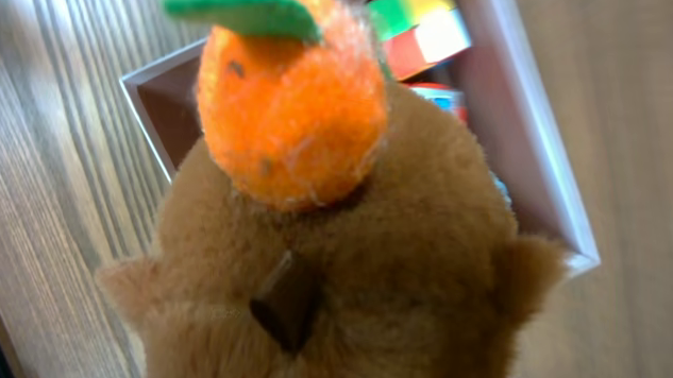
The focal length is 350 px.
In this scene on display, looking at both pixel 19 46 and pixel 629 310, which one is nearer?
pixel 19 46

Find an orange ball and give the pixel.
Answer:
(292, 114)

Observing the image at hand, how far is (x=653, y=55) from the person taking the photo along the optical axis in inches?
10.96

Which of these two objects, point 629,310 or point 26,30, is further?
point 629,310

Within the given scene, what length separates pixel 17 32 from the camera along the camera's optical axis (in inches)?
9.32

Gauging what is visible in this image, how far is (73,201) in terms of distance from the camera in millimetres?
253

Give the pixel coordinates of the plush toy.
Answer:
[346,241]

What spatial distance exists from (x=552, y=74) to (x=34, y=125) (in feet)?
1.293

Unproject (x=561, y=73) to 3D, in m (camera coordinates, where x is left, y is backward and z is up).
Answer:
(-0.179, -0.274, 0.092)

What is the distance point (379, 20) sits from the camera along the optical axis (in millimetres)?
202

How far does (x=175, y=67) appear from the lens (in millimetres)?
165

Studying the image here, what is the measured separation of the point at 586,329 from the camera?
11.94 inches

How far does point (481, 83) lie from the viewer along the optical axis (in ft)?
0.745

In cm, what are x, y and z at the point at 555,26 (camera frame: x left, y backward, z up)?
(-17.1, -26.9, 12.8)

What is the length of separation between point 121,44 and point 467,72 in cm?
24.6

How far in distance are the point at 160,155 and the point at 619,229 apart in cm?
35.5

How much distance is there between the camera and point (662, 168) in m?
0.291

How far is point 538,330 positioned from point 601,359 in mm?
67

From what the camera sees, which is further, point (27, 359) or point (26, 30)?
point (27, 359)
